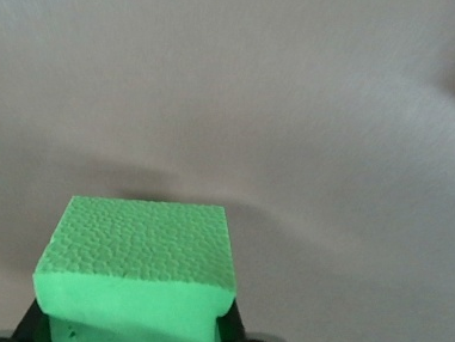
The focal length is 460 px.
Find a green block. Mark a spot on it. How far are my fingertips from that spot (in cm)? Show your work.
Where the fingertips would meet: pixel (136, 326), depth ≈ 16.4 cm
Green block: pixel (135, 276), depth ≈ 13.1 cm
Ahead = object depth - fingertip depth = 13.1 - 16.4 = -3.3 cm
Right of the fingertips ≈ 0.2 cm
Down from the fingertips ≈ -2.7 cm
Distance = √(ahead² + right² + down²) = √((-3.3)² + 0.2² + (-2.7)²) = 4.3 cm
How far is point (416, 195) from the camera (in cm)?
21.9
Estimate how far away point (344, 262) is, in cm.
22.9
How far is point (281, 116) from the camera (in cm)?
21.5
